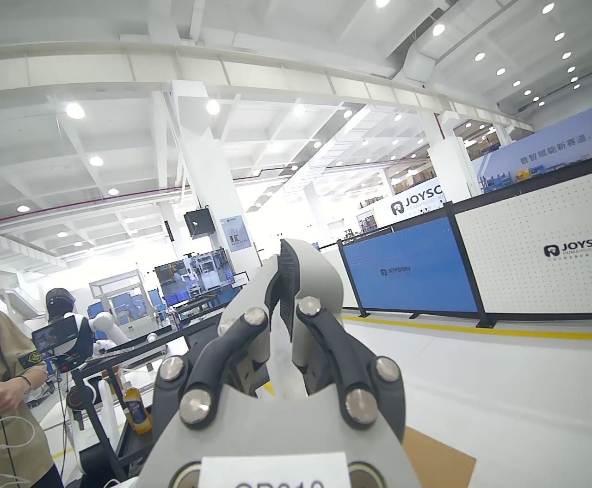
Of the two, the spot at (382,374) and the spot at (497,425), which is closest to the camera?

the spot at (382,374)

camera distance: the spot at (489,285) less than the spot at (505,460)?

no

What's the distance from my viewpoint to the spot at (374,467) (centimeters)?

Its depth is about 4.9 cm.

